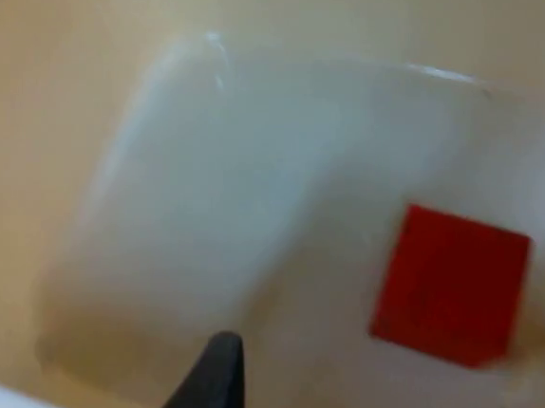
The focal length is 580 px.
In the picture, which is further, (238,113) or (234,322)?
(238,113)

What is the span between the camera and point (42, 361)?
271mm

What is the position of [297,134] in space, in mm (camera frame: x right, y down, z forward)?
(14, -38, 317)

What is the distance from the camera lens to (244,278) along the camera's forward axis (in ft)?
0.926

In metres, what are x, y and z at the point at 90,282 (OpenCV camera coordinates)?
(-0.091, 0.039, 0.288)

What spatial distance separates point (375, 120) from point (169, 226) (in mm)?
124

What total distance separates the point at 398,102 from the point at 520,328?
13.2 centimetres

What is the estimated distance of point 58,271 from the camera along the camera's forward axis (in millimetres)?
291

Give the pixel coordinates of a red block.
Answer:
(451,287)

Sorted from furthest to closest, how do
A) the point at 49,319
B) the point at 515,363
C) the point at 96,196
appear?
1. the point at 96,196
2. the point at 49,319
3. the point at 515,363

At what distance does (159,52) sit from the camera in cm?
33.7

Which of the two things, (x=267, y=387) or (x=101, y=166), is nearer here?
(x=267, y=387)

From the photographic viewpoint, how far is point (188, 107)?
32.9cm

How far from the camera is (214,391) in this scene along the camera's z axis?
0.089m

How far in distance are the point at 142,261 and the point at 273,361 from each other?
83 mm

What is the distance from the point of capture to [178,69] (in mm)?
339

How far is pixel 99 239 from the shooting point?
29.7 centimetres

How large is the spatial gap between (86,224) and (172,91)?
0.091 meters
